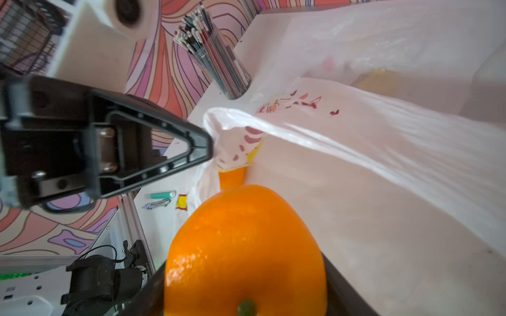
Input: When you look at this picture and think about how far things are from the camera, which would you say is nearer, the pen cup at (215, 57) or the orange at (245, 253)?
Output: the orange
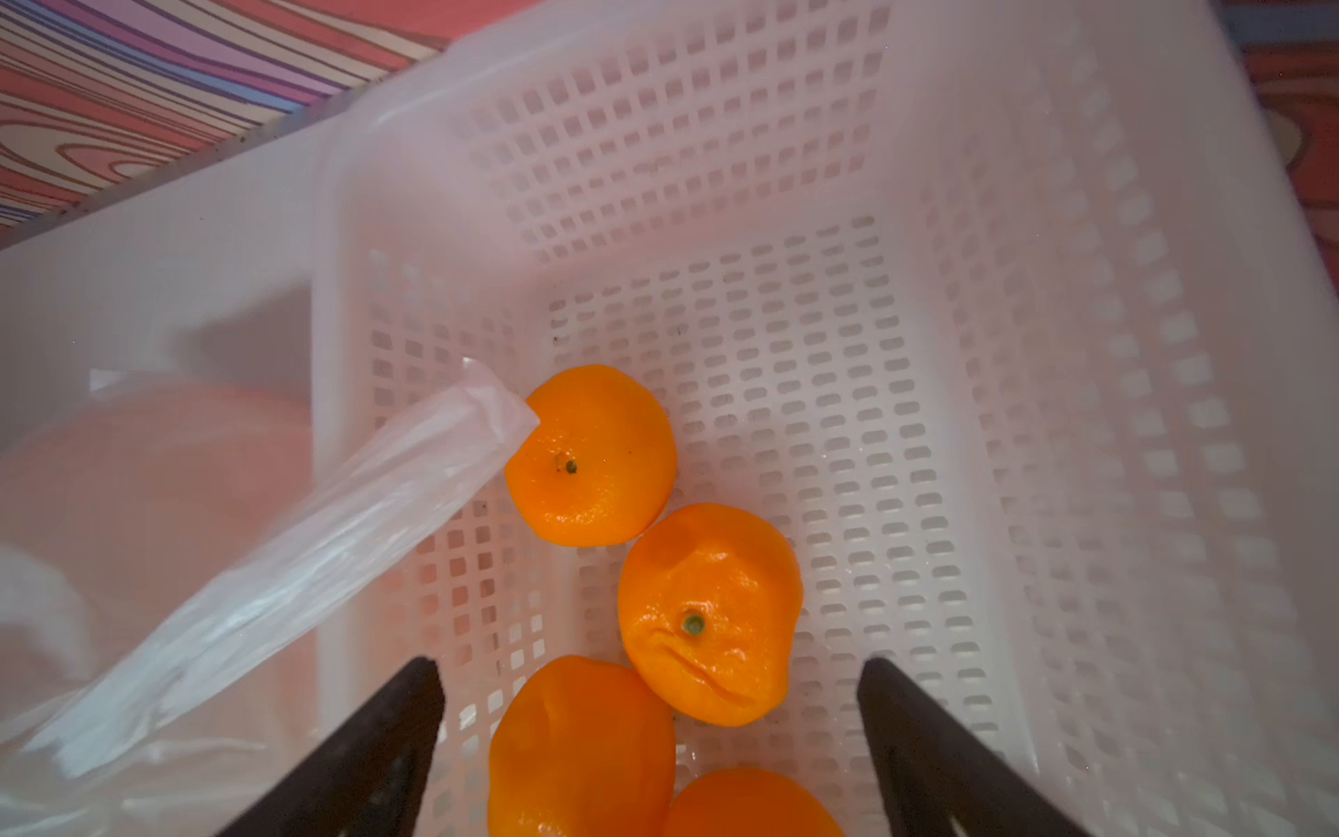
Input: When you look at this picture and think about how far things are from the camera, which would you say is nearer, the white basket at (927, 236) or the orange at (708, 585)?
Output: the orange
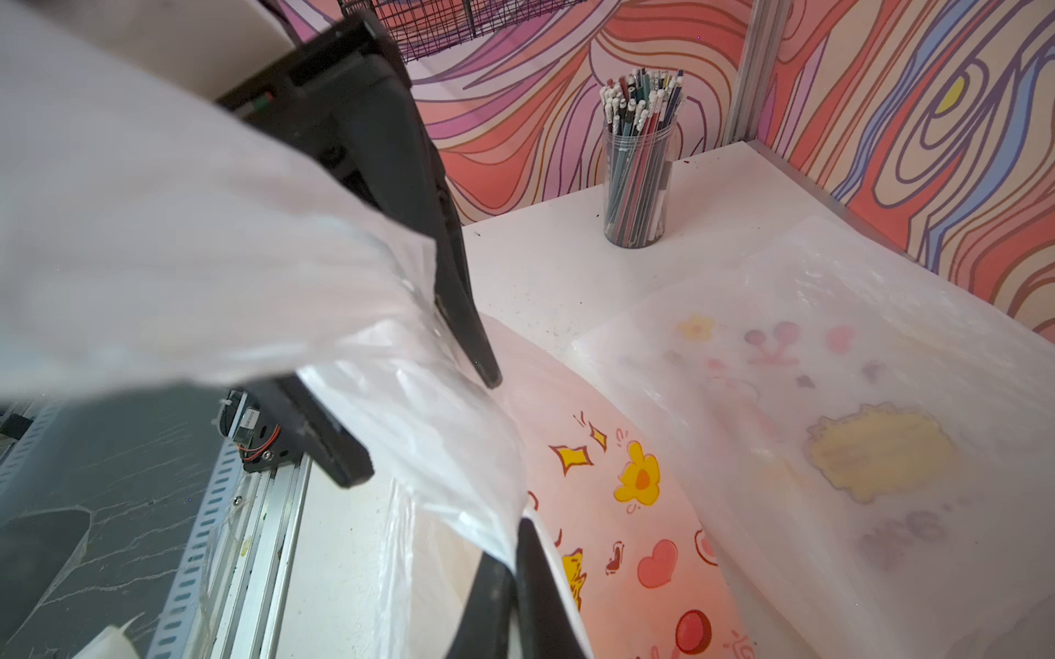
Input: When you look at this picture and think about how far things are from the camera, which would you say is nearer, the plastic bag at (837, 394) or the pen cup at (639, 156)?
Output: the plastic bag
